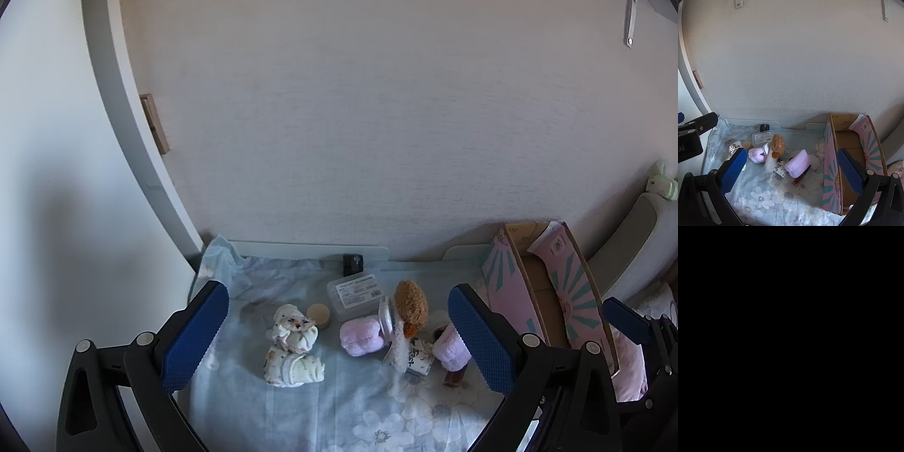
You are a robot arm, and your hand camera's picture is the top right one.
Q1. Tell me whether the surface at (778, 148) is closer to the camera than the cardboard box at (848, 144).
A1. Yep.

Q2. The surface at (859, 128) to the surface at (782, 129), how far in centimetres? Round it. Reply in plain English.
A2. Between the surface at (859, 128) and the surface at (782, 129), the distance is 29 cm.

Q3. Distance of the surface at (782, 129) from the lens in centimetres? Round it. Reply in plain English.
A3. The range from the camera to the surface at (782, 129) is 39 cm.

Q4. Which of these two is further from the camera: the surface at (809, 184), the surface at (806, 142)? Reply in plain English.
A4. Between the surface at (809, 184) and the surface at (806, 142), the one lying at greater depth is the surface at (806, 142).

Q5. Can you see whether the surface at (750, 150) or the surface at (859, 128) is farther from the camera? Reply in plain English.
A5. Comparing the surface at (859, 128) and the surface at (750, 150), the more distant object is the surface at (859, 128).

Q6. Give the depth of the surface at (765, 68) relative to the camera. (Unit: centimetres) Round it. Reply in plain English.
A6. The surface at (765, 68) sits 25 cm from the camera.

